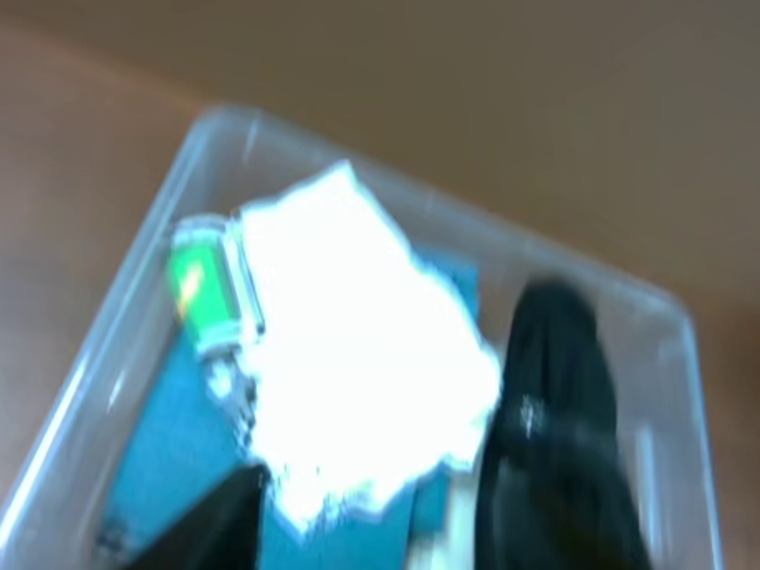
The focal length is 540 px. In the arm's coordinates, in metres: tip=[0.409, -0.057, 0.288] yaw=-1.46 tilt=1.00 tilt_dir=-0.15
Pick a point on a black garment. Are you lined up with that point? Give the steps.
Black garment: pixel (553, 441)
Spot straight below the gripper: (202, 555)
Offset right in the image ~ 0.187 m
Offset up in the image ~ 0.066 m
Image right, in the arm's axes = (cos(yaw), sin(yaw)) = (cos(-1.46), sin(-1.46)) = (0.111, -0.994)
Image up, in the arm's axes = (-sin(yaw), cos(yaw)) = (0.994, 0.111)
Move = offset right * image right + offset up * image up = 0.187 * (0.111, -0.994) + 0.066 * (0.994, 0.111) = (0.086, -0.179) m
New position = tip + move = (0.409, -0.057) + (0.086, -0.179) = (0.495, -0.236) m
Distance to move = sqrt(0.086**2 + (-0.179)**2) = 0.199 m
Lined up (within 0.02 m)? 0.199 >= 0.02, so no
